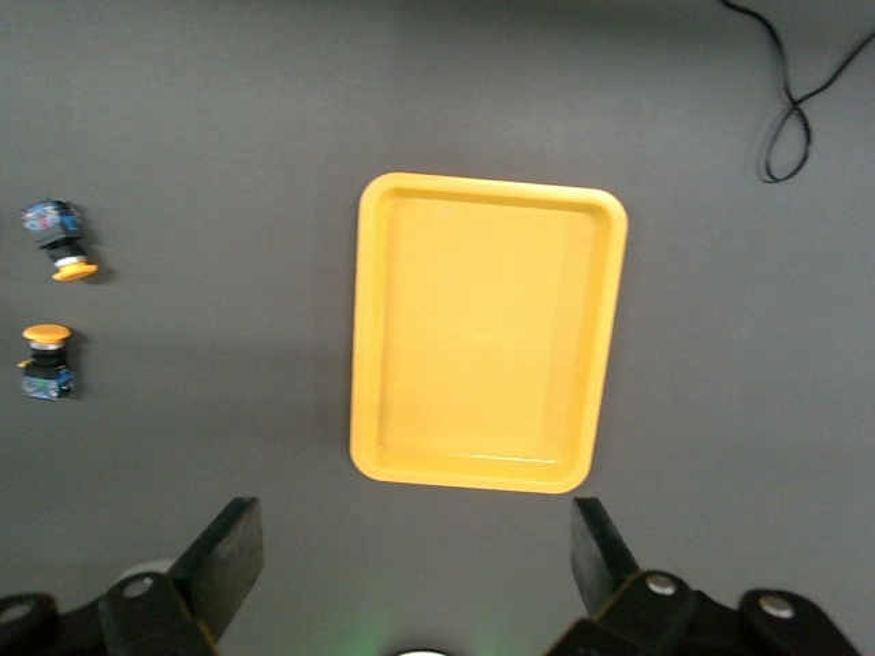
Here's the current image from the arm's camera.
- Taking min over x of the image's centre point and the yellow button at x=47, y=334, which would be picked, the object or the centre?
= the object
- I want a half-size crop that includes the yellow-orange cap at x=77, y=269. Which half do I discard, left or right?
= right
